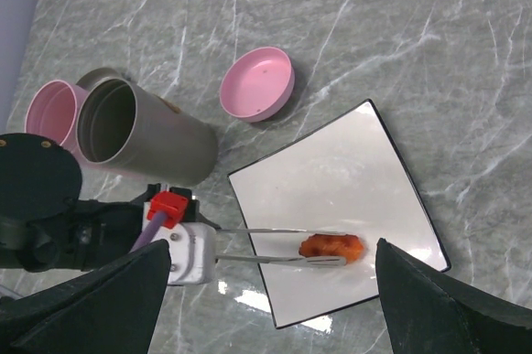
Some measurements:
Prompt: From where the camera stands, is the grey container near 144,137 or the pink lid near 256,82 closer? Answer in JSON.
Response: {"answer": "grey container"}

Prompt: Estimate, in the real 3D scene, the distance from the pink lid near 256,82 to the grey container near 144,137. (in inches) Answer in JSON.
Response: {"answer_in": 7.4}

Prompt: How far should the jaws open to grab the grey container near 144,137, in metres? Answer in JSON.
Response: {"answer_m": 0.097}

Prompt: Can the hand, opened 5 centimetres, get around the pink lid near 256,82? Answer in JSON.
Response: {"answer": false}

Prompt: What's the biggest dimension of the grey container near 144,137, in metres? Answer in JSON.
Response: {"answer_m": 0.182}

